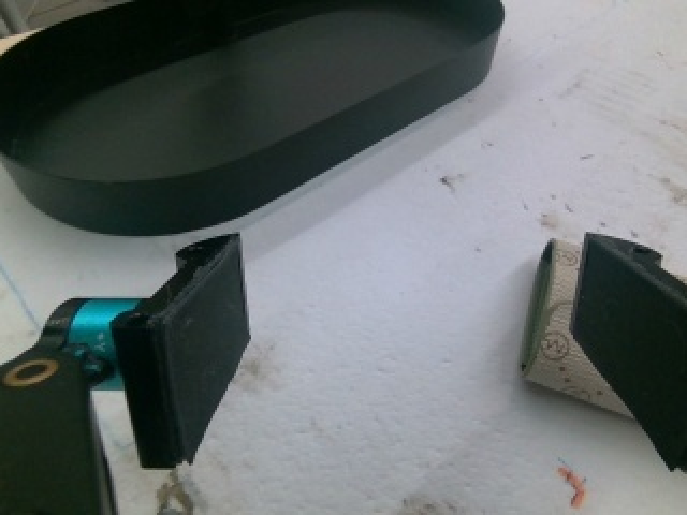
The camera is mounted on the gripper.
i need the depth for the point at (621,97) Answer: Its depth is about 282 millimeters.
Verify: the point at (602,307) has smaller depth from the camera than the point at (170,106). Answer: Yes
What depth would a depth sensor at the camera report for the point at (419,486)? Answer: Around 137 millimeters.
Estimate how far from the lens the point at (587,166) is. Answer: Close to 237 millimeters.
